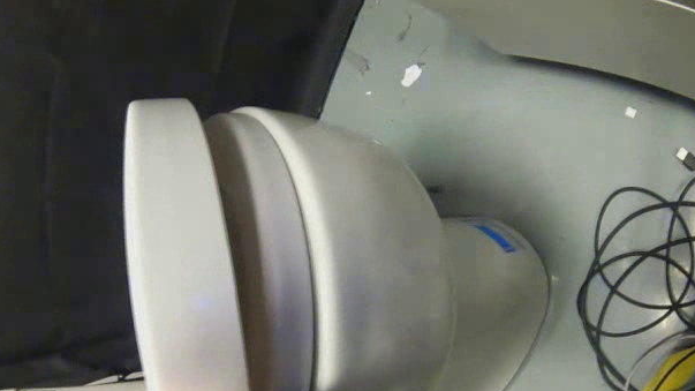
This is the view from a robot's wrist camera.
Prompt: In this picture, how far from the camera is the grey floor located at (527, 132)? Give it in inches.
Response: 14.6 inches

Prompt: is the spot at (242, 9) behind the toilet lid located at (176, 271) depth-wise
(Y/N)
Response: Y

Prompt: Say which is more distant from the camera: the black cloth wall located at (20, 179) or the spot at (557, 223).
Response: The black cloth wall located at (20, 179)

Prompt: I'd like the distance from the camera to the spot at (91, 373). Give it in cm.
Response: 90.1 centimetres

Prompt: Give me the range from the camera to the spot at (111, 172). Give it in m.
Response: 0.742 metres

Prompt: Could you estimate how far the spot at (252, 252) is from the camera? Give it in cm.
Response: 11.5 centimetres

